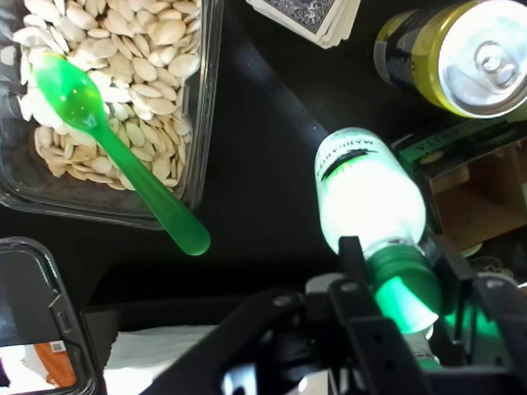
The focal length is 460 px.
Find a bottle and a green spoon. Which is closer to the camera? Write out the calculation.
Bottle: at (368, 193), depth ≈ 19.4 cm
Green spoon: at (67, 87), depth ≈ 29.1 cm
Comparison: 19.4 < 29.1
Closer: bottle
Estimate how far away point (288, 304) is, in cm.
11.6
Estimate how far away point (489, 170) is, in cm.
31.7
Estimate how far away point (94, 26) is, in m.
0.29
